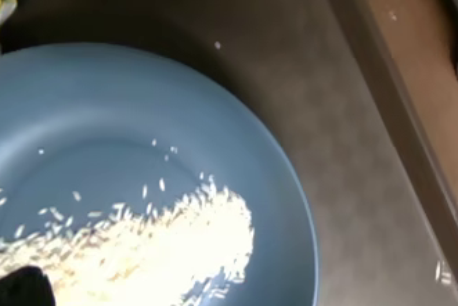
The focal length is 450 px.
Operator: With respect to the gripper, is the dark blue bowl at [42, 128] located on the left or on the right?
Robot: Left.
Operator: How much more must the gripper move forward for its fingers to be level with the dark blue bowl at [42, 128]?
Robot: 0.134 m.
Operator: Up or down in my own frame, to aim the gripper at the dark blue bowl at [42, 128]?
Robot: Down.
